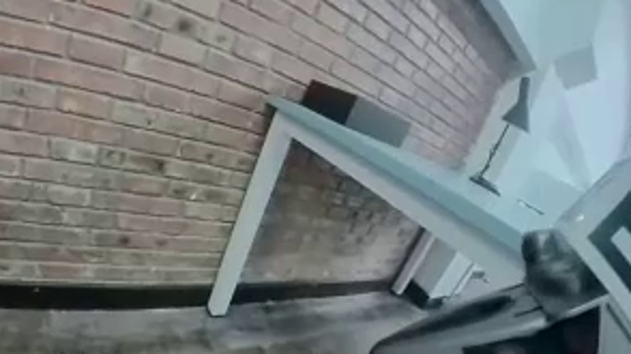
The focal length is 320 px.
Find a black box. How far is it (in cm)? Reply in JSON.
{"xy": [348, 108], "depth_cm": 78.0}
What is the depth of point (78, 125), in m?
0.664
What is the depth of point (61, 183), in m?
0.699
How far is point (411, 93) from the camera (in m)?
1.153
